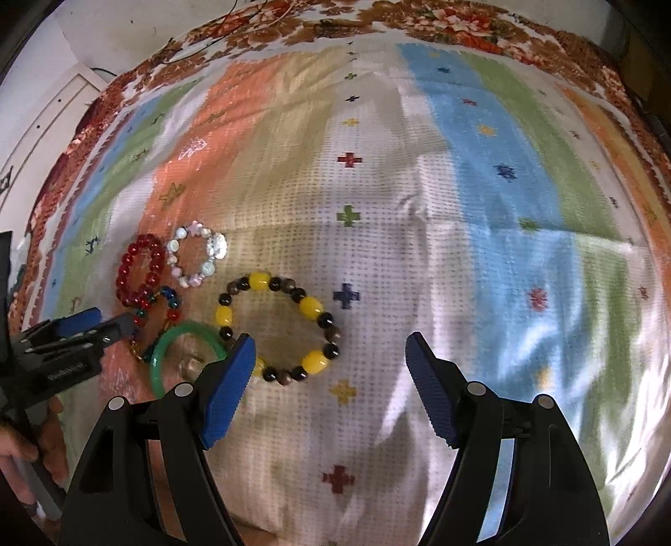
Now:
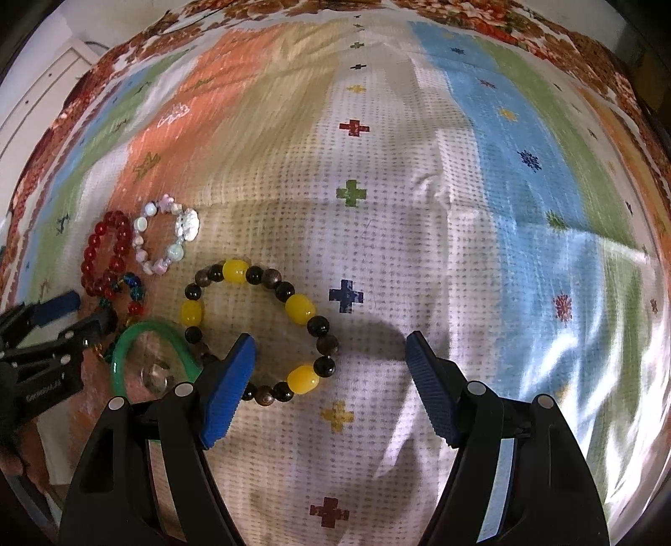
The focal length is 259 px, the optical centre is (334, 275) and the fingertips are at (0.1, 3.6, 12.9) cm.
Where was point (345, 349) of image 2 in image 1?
[347, 337]
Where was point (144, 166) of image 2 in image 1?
[170, 195]
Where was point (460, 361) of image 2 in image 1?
[444, 346]
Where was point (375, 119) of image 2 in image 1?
[366, 149]
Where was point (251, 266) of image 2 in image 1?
[272, 277]
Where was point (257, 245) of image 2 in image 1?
[276, 260]
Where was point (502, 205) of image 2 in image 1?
[476, 215]
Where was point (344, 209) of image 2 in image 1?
[343, 229]
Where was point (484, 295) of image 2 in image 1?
[461, 291]
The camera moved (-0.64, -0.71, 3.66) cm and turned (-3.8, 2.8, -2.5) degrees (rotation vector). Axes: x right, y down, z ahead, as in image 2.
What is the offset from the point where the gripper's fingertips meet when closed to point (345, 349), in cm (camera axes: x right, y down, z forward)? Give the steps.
Same point in image 1: (347, 337)
Lens distortion: small
Without the rotation = (347, 337) rotated by (3.8, -2.8, 2.5) degrees = (332, 319)
Disparity in y = 319 - 349 = -30 px
Pixels from centre = 319 - 275 = 44 px
Depth = (focal length * move down - pixels from centre * move ahead) / disparity = (259 * (-0.71) - 44 * 3.66) / (-30) = (-183.89 - 161.04) / (-30) = -344.93 / (-30) = 11.5 cm
Right of the camera = (x - centre x) * depth / focal length = (345 - 334) * 11.5 / 259 = 0.5 cm
Down from the camera = (y - centre y) * depth / focal length = (349 - 275) * 11.5 / 259 = 3.3 cm
From the fingertips = (right, down, depth) - fingertips = (0.5, 3.3, 11.5) - (0.1, 3.6, 12.9) = (0.4, -0.3, -1.4) cm
Between the fingers? yes
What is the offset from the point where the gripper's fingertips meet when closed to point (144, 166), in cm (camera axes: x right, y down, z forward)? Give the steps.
Same point in image 1: (170, 195)
Lens distortion: too large to triangulate
Depth by eye: about 17.7 cm
Right of the camera: about -17.8 cm
Down from the camera: about -10.1 cm
From the fingertips = (right, down, depth) - fingertips = (-17.8, -10.1, 17.7) - (0.1, 3.6, 12.9) = (-17.9, -13.7, 4.8) cm
Between the fingers? no
